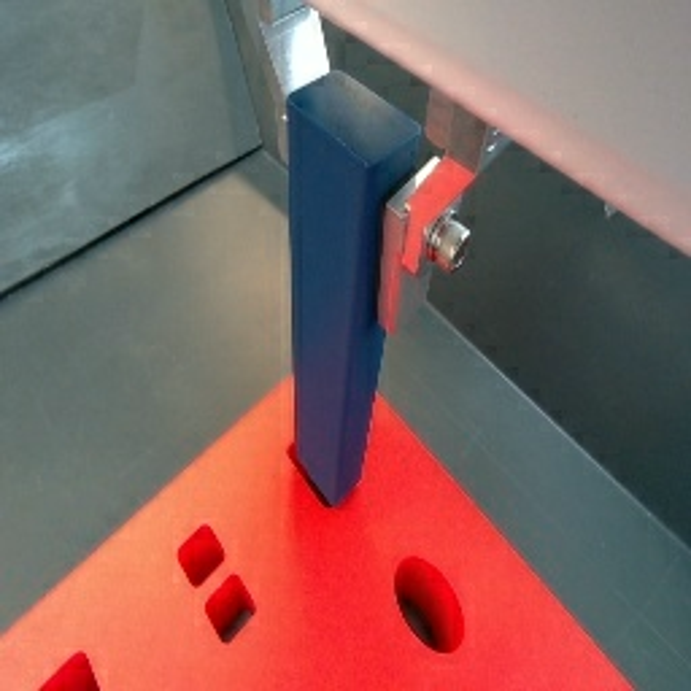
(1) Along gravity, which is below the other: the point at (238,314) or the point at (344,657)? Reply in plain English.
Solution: The one that's lower is the point at (238,314).
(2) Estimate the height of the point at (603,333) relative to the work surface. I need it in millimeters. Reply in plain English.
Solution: The point at (603,333) is 61 mm above the work surface.
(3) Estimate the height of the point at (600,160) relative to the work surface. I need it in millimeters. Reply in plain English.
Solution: Relative to the work surface, the height of the point at (600,160) is 229 mm.
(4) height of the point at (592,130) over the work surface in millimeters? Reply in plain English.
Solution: Relative to the work surface, the height of the point at (592,130) is 231 mm.
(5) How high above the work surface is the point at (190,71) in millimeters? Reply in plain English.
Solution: The point at (190,71) is 56 mm above the work surface.
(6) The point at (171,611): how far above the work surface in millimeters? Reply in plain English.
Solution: Measured up from the work surface, the point at (171,611) is at 50 mm.
